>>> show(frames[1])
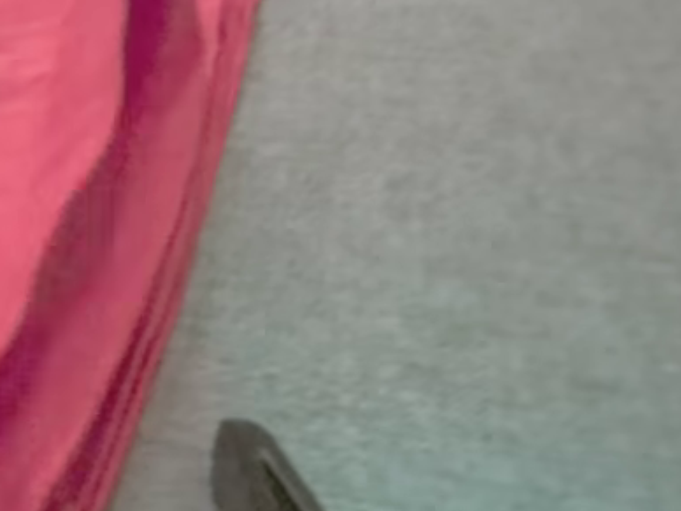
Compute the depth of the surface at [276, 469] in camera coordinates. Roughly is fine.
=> Around 9 cm
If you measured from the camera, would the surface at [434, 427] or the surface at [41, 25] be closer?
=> The surface at [434, 427]
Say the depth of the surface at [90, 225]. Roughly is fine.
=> Around 12 cm
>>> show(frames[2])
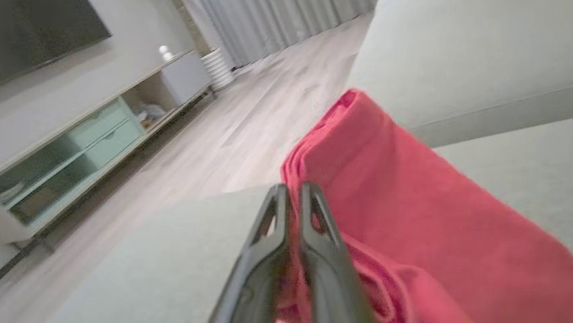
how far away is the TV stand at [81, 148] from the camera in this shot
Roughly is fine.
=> Around 199 cm
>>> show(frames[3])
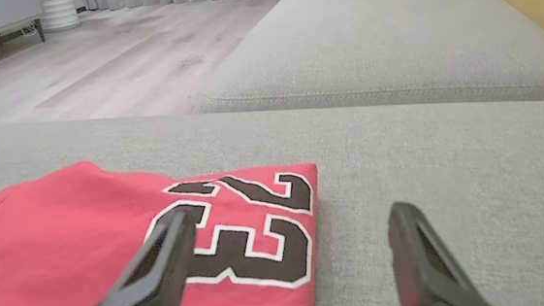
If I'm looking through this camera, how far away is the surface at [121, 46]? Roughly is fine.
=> Around 268 cm
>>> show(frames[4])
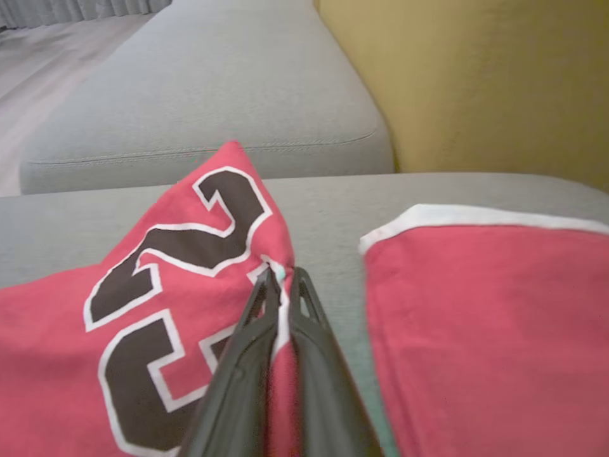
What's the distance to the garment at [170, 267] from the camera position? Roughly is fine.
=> Around 11 cm
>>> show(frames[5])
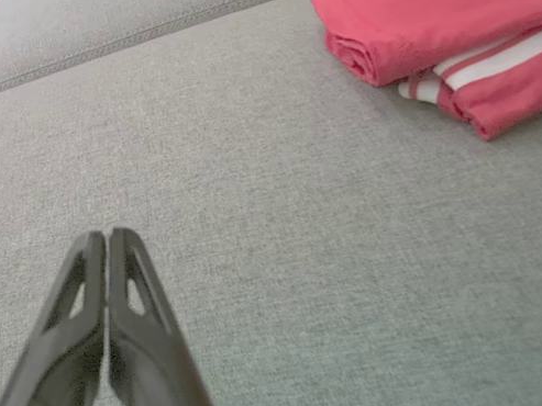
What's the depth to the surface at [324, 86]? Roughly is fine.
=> Around 30 cm
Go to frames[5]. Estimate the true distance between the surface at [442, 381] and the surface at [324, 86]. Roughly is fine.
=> Around 17 cm
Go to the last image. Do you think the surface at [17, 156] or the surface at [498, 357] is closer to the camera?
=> The surface at [498, 357]
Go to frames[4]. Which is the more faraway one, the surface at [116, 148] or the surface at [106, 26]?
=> The surface at [106, 26]
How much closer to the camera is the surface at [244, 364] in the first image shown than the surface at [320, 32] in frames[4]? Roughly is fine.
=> 65 cm
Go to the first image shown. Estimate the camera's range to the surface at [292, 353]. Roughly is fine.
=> Around 11 cm
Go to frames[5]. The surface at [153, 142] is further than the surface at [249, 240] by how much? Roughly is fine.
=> Around 6 cm
